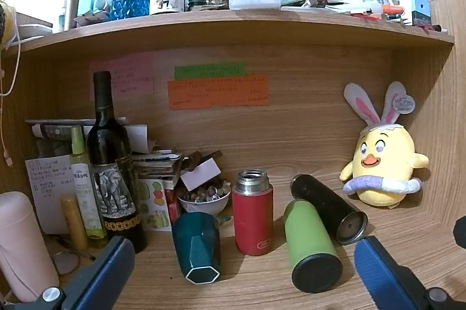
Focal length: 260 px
To centre the black cap located at (102, 79) in a zoomed-in view, which direction should the view window pan, left or right?

left

Shove the teal cup toward the black cap located at (102, 79): does it go right or left in this picture?

left

If the image were rotated 90 degrees counterclockwise, would the dark wine bottle located at (116, 185) be above or below the red flask?

below

